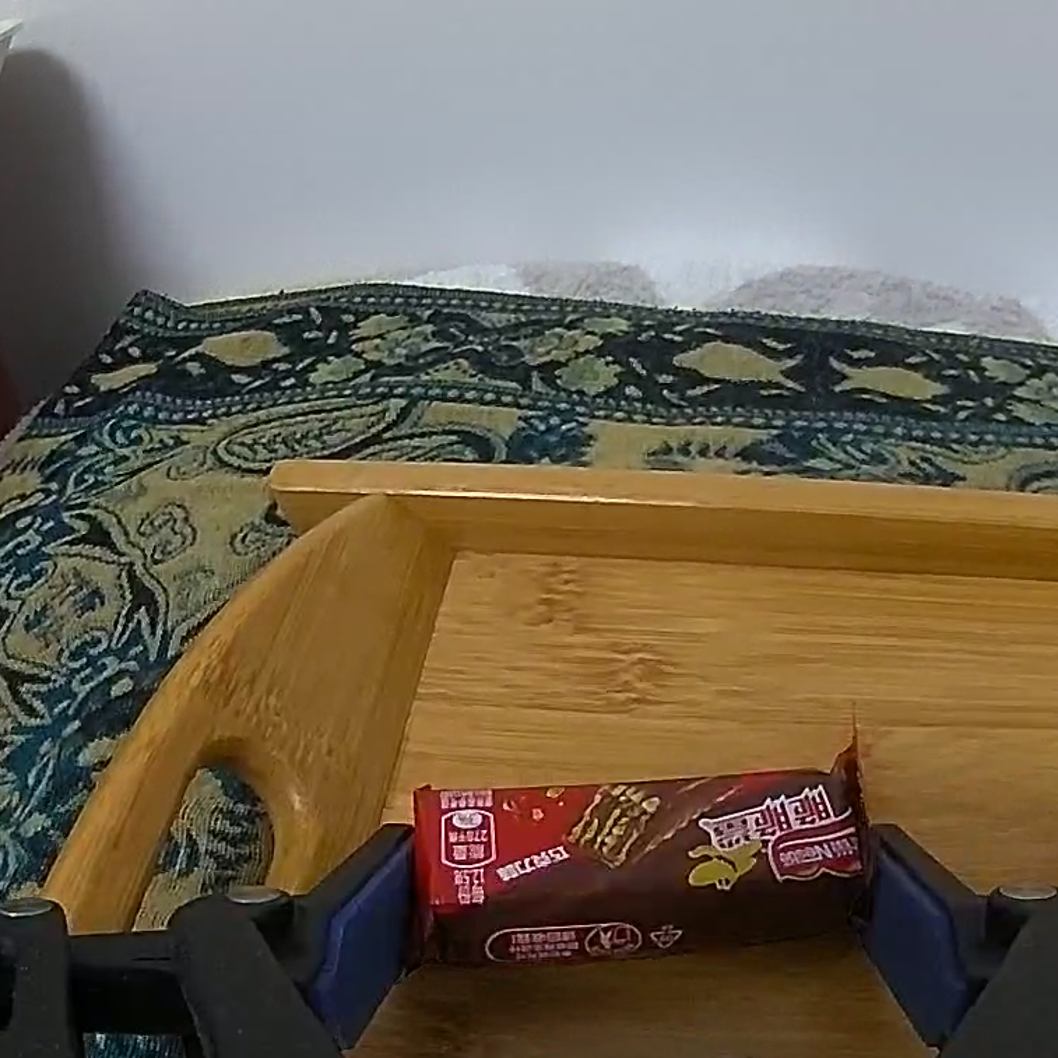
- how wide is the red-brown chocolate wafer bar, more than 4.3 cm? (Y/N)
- N
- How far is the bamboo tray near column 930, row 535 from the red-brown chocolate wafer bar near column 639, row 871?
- 11.8 cm
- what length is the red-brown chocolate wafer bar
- 6.0 cm
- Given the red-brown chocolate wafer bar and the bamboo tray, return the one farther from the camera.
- the bamboo tray
